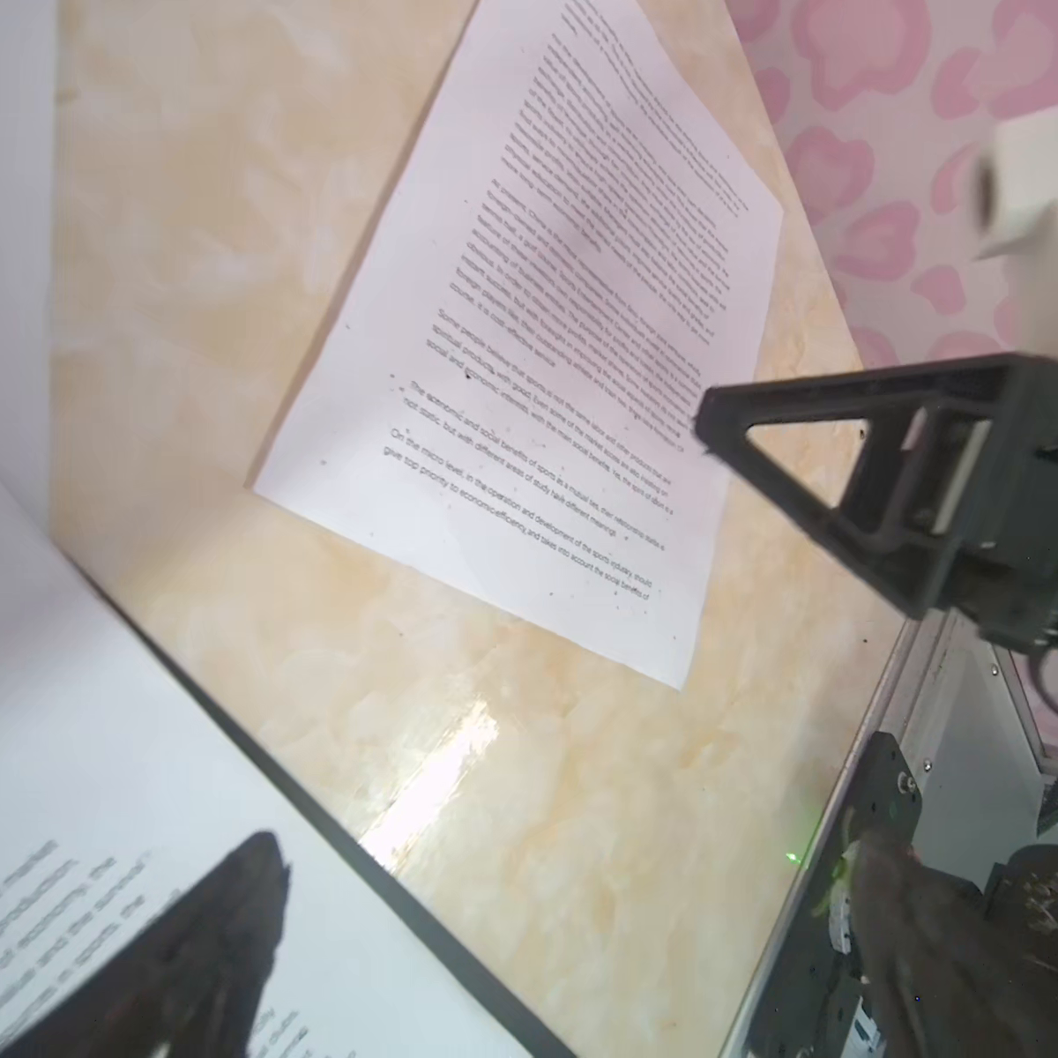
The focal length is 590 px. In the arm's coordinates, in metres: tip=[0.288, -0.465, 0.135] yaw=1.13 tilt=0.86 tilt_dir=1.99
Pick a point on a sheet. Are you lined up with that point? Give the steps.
Sheet: pixel (563, 284)
Spot straight below the gripper: (326, 746)
Gap right in the picture: about 0.090 m
Gap up in the picture: about 0.176 m
Picture right, in the arm's axes = (cos(yaw), sin(yaw)) = (cos(1.13), sin(1.13)) = (0.427, 0.904)
Picture up, in the arm's axes = (-sin(yaw), cos(yaw)) = (-0.904, 0.427)
Move = gap right * picture right + gap up * picture up = 0.090 * (0.427, 0.904) + 0.176 * (-0.904, 0.427) = (-0.121, 0.157) m
New position = tip + move = (0.288, -0.465) + (-0.121, 0.157) = (0.167, -0.308) m
Length of the move = sqrt((-0.121)^2 + 0.157^2) = 0.198 m
Lined up (within 0.02 m)? 0.198 >= 0.02, so no
